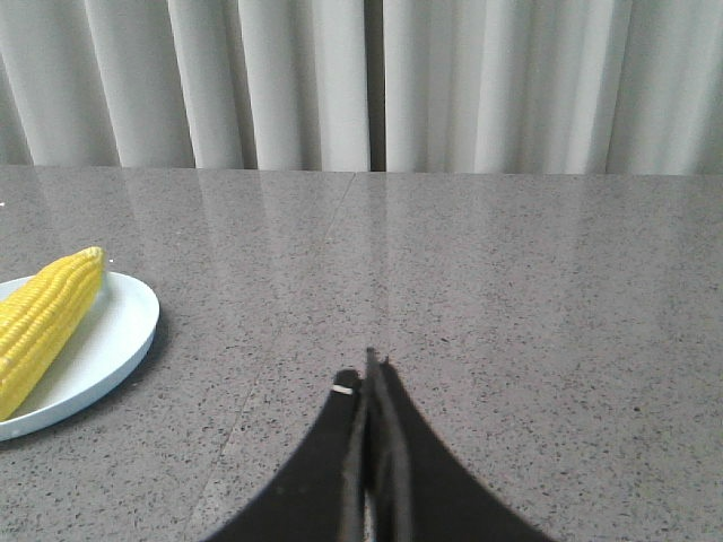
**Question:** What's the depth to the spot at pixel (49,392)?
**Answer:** The spot at pixel (49,392) sits about 36.1 centimetres away.

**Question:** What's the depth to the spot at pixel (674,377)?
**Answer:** The spot at pixel (674,377) sits about 35.7 centimetres away.

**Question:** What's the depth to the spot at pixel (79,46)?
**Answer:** The spot at pixel (79,46) sits about 74.7 centimetres away.

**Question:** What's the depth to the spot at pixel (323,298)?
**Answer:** The spot at pixel (323,298) sits about 45.6 centimetres away.

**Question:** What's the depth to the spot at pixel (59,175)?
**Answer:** The spot at pixel (59,175) sits about 75.8 centimetres away.

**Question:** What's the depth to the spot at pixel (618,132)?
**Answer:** The spot at pixel (618,132) sits about 68.3 centimetres away.

